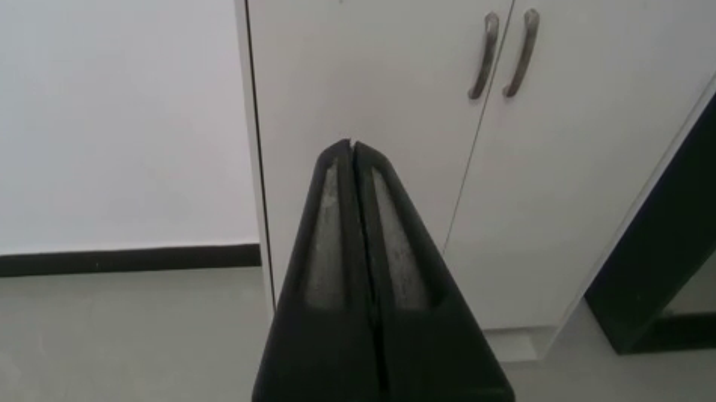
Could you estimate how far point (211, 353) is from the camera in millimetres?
984

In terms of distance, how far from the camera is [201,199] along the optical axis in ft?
3.200

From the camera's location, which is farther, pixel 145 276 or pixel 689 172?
pixel 145 276

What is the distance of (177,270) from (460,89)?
81.8 centimetres

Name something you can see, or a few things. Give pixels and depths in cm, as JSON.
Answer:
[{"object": "white cabinet", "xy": [495, 113], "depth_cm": 56.2}]

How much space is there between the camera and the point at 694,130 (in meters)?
0.814

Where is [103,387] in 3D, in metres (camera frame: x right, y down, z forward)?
(-0.485, 0.356, 0.914)

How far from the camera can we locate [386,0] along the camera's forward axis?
44.4 centimetres

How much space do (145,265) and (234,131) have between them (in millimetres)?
422

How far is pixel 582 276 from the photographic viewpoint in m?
0.824

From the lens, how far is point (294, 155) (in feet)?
1.810

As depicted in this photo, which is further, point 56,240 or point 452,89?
point 56,240

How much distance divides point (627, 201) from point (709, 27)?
0.251 m

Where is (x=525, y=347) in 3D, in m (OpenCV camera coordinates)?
(0.329, 0.290, 1.035)

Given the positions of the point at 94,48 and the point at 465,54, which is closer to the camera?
the point at 465,54

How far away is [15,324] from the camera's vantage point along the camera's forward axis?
3.213 feet

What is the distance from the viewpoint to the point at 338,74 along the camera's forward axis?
0.488m

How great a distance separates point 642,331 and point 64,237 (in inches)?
45.36
